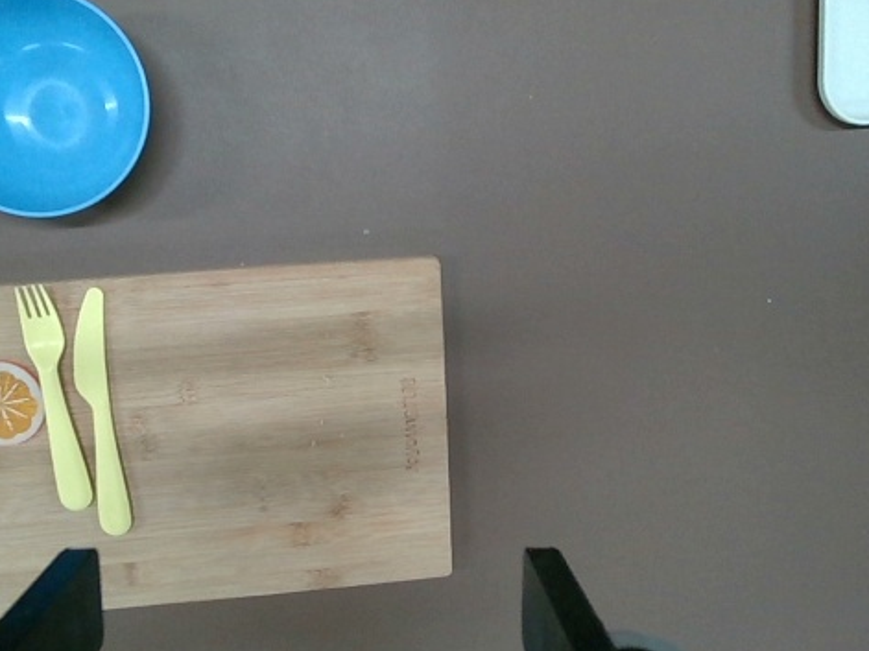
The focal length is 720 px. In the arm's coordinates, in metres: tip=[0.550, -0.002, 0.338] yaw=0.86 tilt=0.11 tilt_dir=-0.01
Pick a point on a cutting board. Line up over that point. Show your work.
Cutting board: pixel (281, 391)
Where the gripper would land: (309, 303)
Gap right in the picture ≈ -0.021 m
Gap up in the picture ≈ -0.062 m
Picture right, in the arm's axes = (cos(yaw), sin(yaw)) = (cos(0.86), sin(0.86)) = (0.652, 0.758)
Picture up, in the arm's axes = (-sin(yaw), cos(yaw)) = (-0.758, 0.652)
Move = gap right × picture right + gap up × picture up = -0.021 × (0.652, 0.758) + (-0.062) × (-0.758, 0.652) = (0.033, -0.056) m
Goal = tip + move = (0.550, -0.002) + (0.033, -0.056) = (0.583, -0.058) m
Length of the move = √(0.033² + (-0.056)²) = 0.065 m
Lined up already (within 0.02 m)? 0.065 ≥ 0.02, so no
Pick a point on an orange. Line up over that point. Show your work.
Orange: pixel (2, 410)
Where the gripper would land: (309, 303)
Gap right in the picture ≈ -0.207 m
Gap up in the picture ≈ -0.065 m
Picture right, in the arm's axes = (cos(yaw), sin(yaw)) = (cos(0.86), sin(0.86)) = (0.652, 0.758)
Picture up, in the arm's axes = (-sin(yaw), cos(yaw)) = (-0.758, 0.652)
Move = gap right × picture right + gap up × picture up = -0.207 × (0.652, 0.758) + (-0.065) × (-0.758, 0.652) = (-0.086, -0.199) m
Goal = tip + move = (0.550, -0.002) + (-0.086, -0.199) = (0.464, -0.201) m
Length of the move = √((-0.086)² + (-0.199)²) = 0.217 m
Lined up already (within 0.02 m)? 0.217 ≥ 0.02, so no
